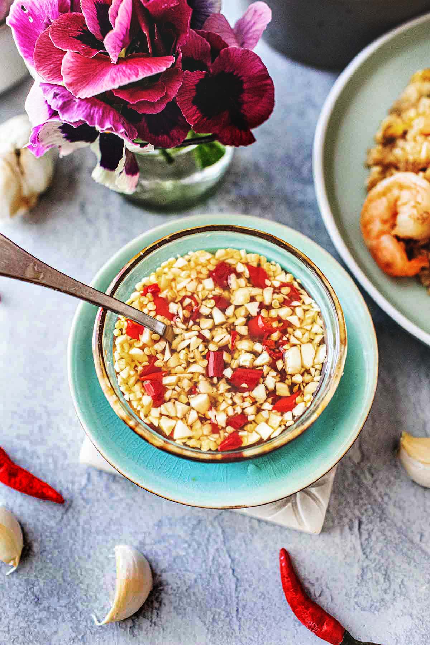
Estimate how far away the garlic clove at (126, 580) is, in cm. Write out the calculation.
Opposite edges: (128, 545), (102, 625)
Real size ≈ 3.6 cm
Size in the image = sqrt((128 - 102)^2 + (625 - 545)^2) = 84 px
Focal length ≈ 1100 px
Distance from the camera = focal length * real size / size in the image = 1100 * 3.6 / 84 = 47.1 cm
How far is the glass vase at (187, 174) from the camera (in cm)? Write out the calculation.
Opposite edges: (127, 197), (233, 149)
Real size ≈ 5.4 cm
Size in the image = sqrt((233 - 127)^2 + (197 - 149)^2) = 116 px
Distance from the camera = focal length * real size / size in the image = 1100 * 5.4 / 116 = 51.2 cm
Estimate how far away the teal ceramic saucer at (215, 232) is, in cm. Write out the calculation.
Opposite edges: (67, 360), (379, 360)
Real size ≈ 12.9 cm
Size in the image = 379 - 67 = 312 px
Distance from the camera = focal length * real size / size in the image = 1100 * 12.9 / 312 = 45.5 cm
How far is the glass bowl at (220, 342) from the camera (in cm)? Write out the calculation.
Opposite edges: (92, 342), (346, 342)
Real size ≈ 10.4 cm
Size in the image = 346 - 92 = 254 px
Distance from the camera = focal length * real size / size in the image = 1100 * 10.4 / 254 = 45.0 cm
